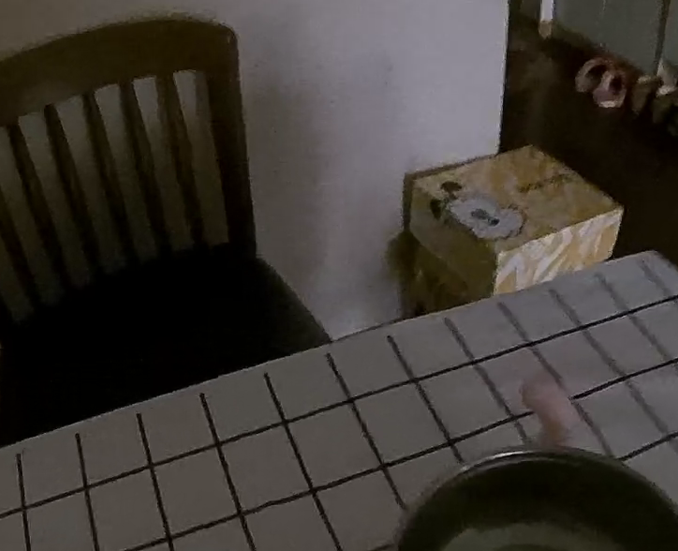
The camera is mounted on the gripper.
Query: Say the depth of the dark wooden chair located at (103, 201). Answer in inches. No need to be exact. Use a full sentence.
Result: The camera depth at the dark wooden chair located at (103, 201) is 38 in.
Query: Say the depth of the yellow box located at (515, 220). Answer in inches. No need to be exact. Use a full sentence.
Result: The camera depth at the yellow box located at (515, 220) is 42 in.
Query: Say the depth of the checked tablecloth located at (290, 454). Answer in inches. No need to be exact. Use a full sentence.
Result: The camera depth at the checked tablecloth located at (290, 454) is 14 in.
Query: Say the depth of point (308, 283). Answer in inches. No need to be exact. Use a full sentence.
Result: The camera depth at point (308, 283) is 49 in.
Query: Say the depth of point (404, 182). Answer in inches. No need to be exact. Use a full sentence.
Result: The camera depth at point (404, 182) is 47 in.
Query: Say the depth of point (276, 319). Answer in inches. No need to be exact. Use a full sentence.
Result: The camera depth at point (276, 319) is 36 in.
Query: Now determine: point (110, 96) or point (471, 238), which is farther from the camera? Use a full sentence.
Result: In this photo, of point (110, 96) and point (471, 238), the more distant one is point (471, 238).
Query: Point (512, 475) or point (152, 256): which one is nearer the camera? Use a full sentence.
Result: Comparing point (512, 475) and point (152, 256), the smaller distance from the camera belongs to point (512, 475).
